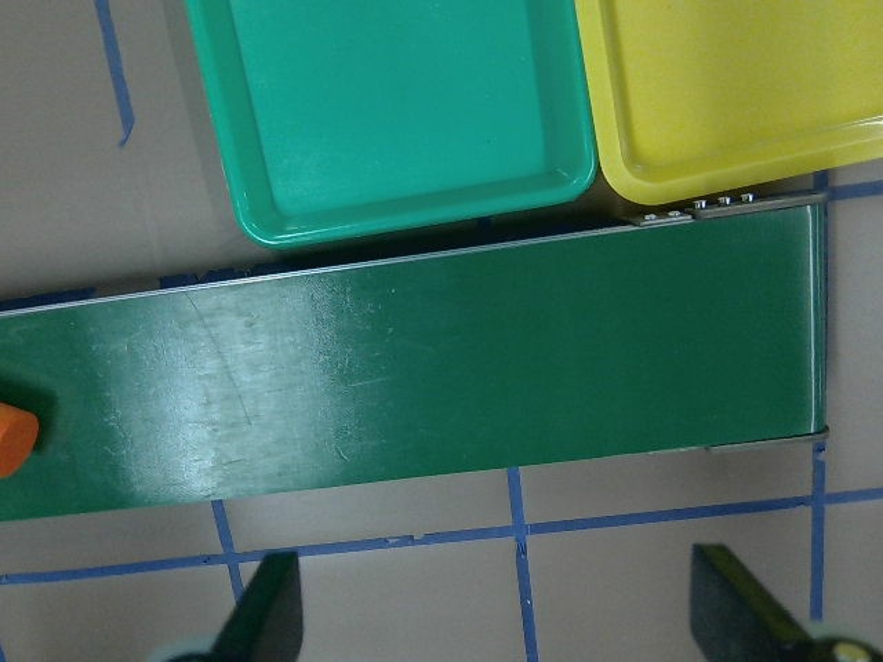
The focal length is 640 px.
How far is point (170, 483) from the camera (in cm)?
45.1
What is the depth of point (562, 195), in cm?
43.3
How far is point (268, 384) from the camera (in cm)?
43.0
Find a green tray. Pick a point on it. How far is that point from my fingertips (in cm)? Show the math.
Where the fingertips would meet: at (491, 562), depth ≈ 16.0 cm
Green tray: at (378, 116), depth ≈ 44.8 cm
Forward = object depth − fingertip depth = 44.8 − 16.0 = 28.8 cm
Right of the fingertips ≈ -5.7 cm
Down from the fingertips ≈ -20.7 cm
Total distance = √(forward² + right² + down²) = √(28.8² + (-5.7)² + (-20.7)²) = 35.9 cm
